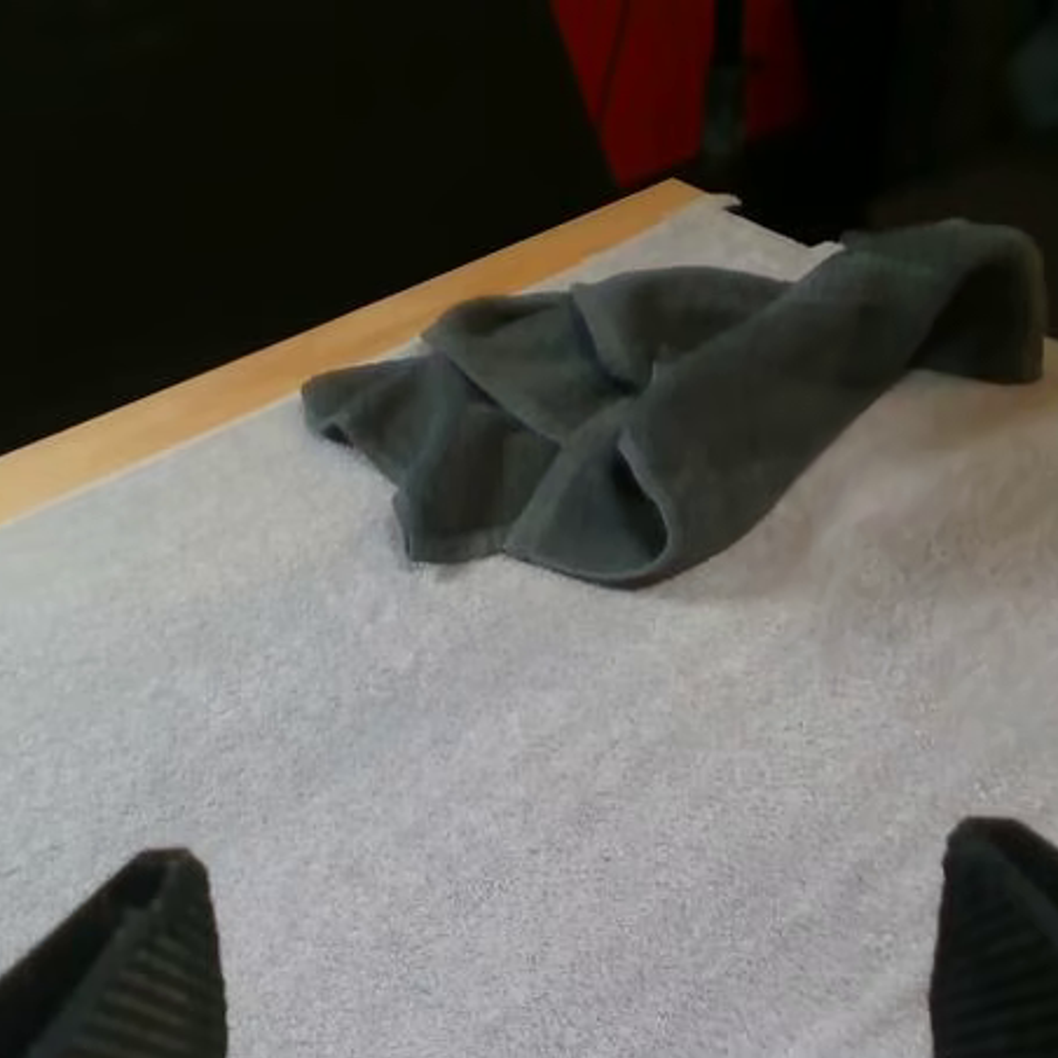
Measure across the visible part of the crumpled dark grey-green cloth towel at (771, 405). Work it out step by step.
Physical span ≈ 33.1 cm
Edges: (379, 475), (1043, 357)
Apparent span = √((1043 − 379)² + (475 − 357)²) = 674 px
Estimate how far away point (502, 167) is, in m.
1.033
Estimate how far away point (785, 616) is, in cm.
58.8
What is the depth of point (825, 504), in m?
0.643
